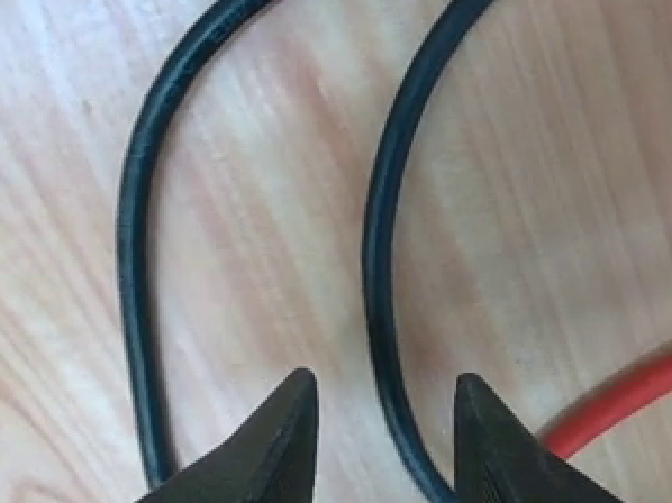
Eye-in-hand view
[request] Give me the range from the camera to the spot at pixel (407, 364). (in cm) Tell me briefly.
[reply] I'd say 16.1 cm.
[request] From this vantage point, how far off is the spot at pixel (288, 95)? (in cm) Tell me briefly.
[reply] It's roughly 14.7 cm from the lens.
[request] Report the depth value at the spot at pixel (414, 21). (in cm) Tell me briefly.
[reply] I'd say 14.2 cm.
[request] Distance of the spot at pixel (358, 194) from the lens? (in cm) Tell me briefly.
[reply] It's about 15.2 cm away.
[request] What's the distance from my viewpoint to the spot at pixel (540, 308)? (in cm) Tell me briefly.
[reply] It's roughly 15.7 cm from the lens.
